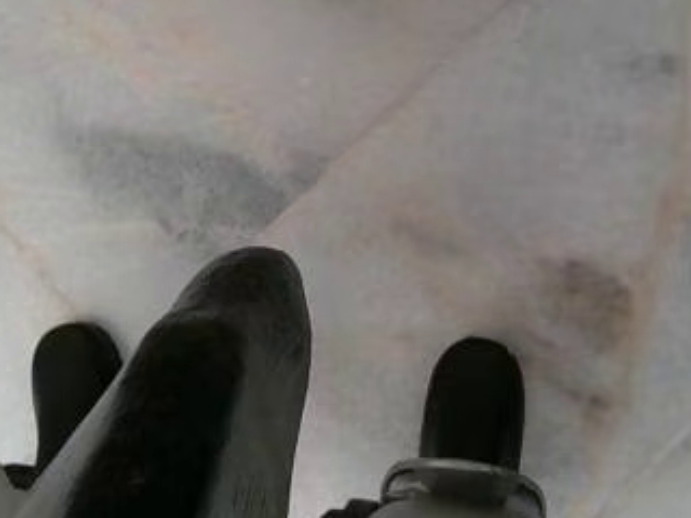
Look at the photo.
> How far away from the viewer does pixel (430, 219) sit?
66.3 centimeters
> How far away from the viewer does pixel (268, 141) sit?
68.6 centimeters
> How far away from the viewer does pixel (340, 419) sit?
67.0 centimeters
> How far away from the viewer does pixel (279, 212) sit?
68.3 centimeters
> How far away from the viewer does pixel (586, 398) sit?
64.0 centimeters
